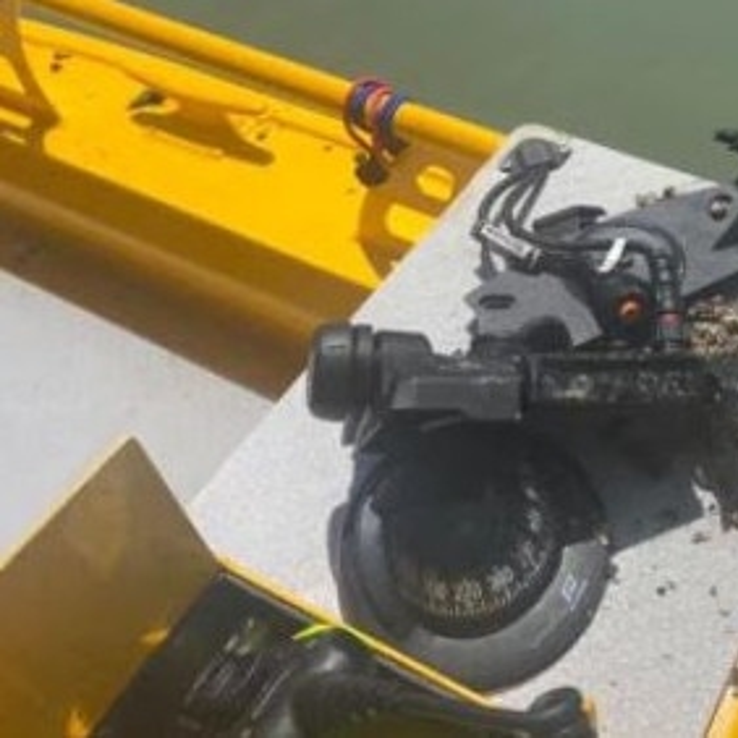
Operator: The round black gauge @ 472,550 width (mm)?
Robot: 128 millimeters or so.
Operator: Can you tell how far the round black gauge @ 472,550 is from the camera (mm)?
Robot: I'd estimate 1214 millimeters.
